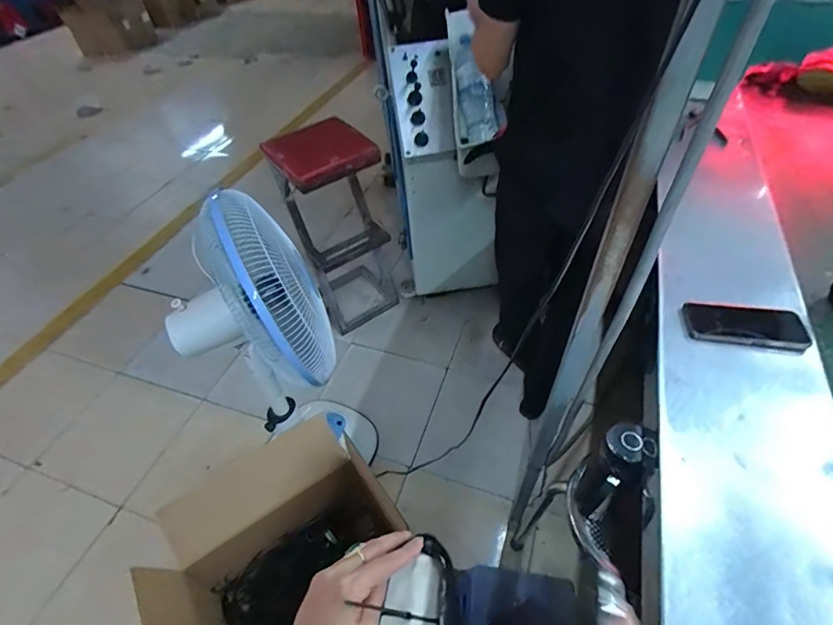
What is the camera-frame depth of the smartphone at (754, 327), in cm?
74.1
